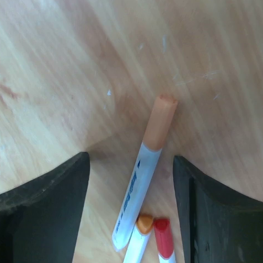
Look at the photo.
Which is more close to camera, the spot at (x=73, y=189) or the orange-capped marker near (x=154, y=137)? spot at (x=73, y=189)
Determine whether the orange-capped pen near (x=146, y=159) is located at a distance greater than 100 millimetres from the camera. Yes.
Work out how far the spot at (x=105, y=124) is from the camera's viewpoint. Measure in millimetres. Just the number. 142
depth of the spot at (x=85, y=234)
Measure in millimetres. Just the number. 187
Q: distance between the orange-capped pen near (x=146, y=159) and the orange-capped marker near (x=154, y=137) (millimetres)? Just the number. 14
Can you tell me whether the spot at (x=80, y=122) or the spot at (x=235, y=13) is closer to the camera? spot at (x=235, y=13)
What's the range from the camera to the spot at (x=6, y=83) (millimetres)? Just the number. 136
